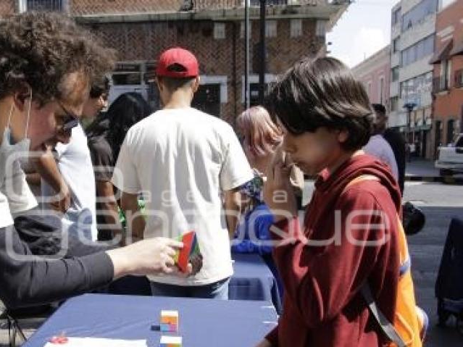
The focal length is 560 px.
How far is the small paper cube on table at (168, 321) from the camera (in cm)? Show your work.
Edges: (169, 310), (169, 332)
Actual size ≈ 8.1 cm
Apparent size = 332 - 310 = 22 px
Distance from the camera = focal length · actual size / apparent size = 560 · 8.1 / 22 = 206.2 cm
